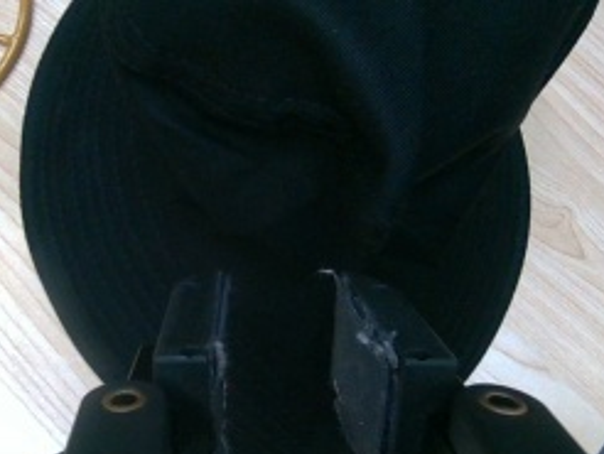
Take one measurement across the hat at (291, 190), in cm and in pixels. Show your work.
Actual size ≈ 24.8 cm
Edges: (23, 190), (529, 190)
Apparent size = 529 - 23 = 506 px
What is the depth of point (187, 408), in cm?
7.7
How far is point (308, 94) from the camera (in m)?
0.13
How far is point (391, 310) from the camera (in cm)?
9.0
